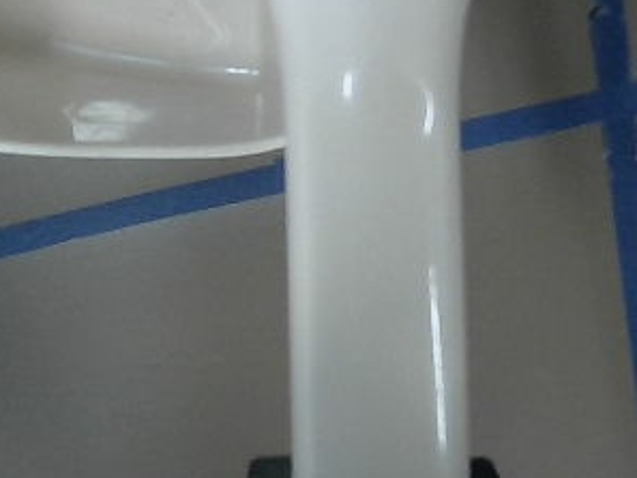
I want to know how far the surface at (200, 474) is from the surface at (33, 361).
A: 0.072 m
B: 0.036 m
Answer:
A
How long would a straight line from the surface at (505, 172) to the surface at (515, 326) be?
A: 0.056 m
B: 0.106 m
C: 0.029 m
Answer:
A
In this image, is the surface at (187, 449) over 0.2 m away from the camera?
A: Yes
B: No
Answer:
A
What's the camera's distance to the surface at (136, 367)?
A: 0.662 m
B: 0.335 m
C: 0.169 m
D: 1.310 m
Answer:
B
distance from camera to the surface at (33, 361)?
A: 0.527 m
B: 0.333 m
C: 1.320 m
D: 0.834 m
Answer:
B
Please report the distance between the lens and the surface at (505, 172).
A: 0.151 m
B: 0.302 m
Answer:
B
